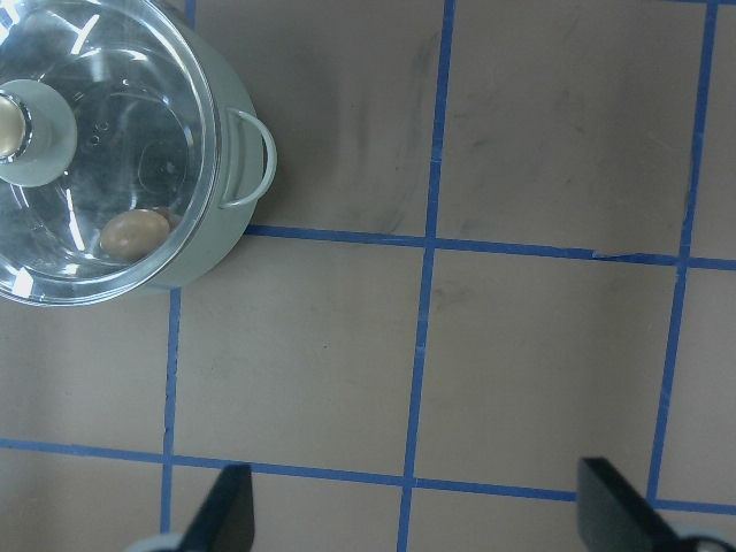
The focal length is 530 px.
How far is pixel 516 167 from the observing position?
497 millimetres

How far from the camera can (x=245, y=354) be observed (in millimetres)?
527

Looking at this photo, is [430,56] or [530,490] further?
[530,490]

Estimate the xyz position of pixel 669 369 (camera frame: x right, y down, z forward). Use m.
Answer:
(0.282, 0.093, 0.507)

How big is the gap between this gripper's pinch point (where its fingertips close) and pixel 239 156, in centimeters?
31.4

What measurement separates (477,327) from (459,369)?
0.045 metres

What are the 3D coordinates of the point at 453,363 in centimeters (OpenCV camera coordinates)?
(7.6, 8.9, 51.7)

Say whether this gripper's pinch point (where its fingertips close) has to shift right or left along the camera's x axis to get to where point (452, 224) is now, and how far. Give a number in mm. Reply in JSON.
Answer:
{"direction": "right", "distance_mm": 63}

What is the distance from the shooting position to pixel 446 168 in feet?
1.639

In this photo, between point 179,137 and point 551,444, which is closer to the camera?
point 179,137

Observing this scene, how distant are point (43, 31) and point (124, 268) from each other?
195 mm

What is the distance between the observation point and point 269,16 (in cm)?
49.4

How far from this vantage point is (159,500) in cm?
54.6

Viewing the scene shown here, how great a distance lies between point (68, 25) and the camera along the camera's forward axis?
40.2 centimetres

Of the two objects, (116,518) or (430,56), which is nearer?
(430,56)

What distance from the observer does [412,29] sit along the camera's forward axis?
1.605 ft

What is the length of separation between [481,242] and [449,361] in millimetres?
120

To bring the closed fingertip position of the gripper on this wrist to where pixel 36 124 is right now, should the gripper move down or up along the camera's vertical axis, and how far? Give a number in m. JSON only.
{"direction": "up", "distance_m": 0.152}

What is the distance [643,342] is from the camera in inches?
19.91

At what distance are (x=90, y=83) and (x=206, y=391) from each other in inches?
11.83

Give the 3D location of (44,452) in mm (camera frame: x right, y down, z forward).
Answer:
(-343, 187, 547)

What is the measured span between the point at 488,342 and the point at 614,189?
0.607ft

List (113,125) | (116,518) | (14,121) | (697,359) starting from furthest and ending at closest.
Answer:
(116,518) → (697,359) → (113,125) → (14,121)

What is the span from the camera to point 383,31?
0.490m

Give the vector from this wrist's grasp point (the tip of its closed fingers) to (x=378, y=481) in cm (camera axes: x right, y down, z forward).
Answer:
(-0.7, 14.9, 37.2)

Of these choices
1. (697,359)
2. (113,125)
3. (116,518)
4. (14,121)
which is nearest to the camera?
(14,121)

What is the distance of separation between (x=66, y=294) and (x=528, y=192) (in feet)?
1.312
